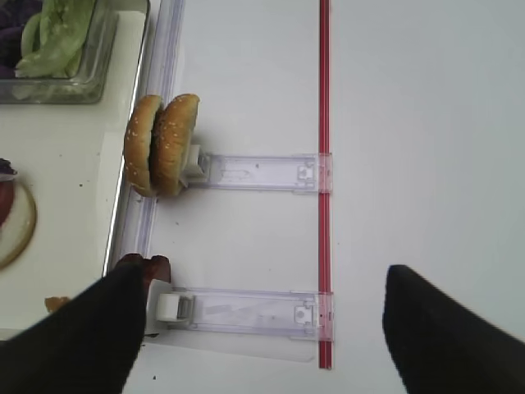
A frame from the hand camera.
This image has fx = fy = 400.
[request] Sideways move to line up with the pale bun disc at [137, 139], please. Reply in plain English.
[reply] 3.7 in to the left to line up with the pale bun disc at [137, 139].
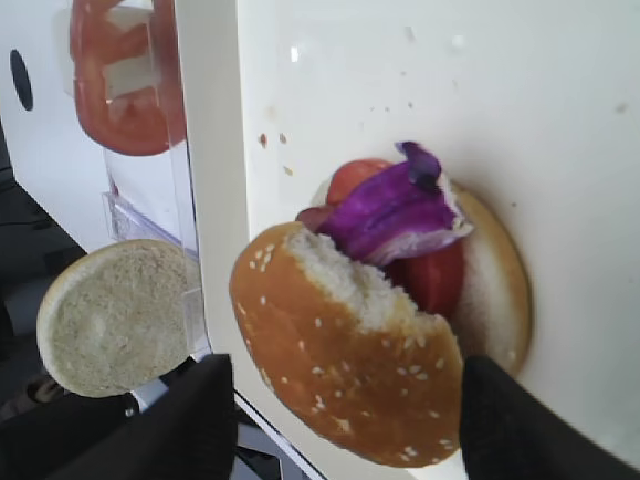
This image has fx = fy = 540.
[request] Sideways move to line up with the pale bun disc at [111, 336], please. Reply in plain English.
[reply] 5.0 in to the left to line up with the pale bun disc at [111, 336].
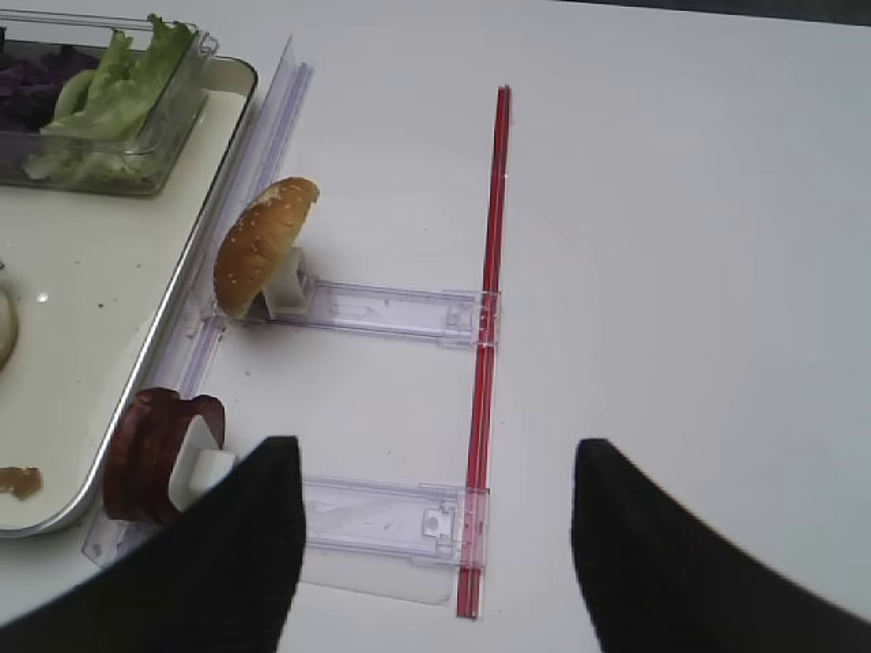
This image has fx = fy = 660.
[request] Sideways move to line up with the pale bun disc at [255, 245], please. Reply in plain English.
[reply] 3.6 in to the left to line up with the pale bun disc at [255, 245].
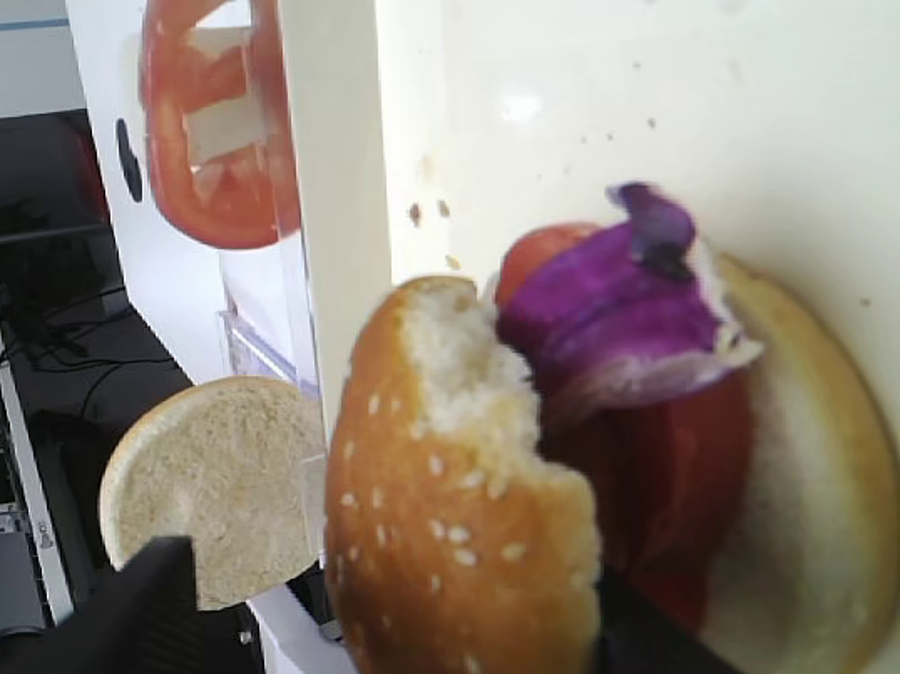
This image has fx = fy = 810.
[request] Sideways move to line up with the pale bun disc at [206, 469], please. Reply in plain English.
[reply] 2.2 in to the left to line up with the pale bun disc at [206, 469].
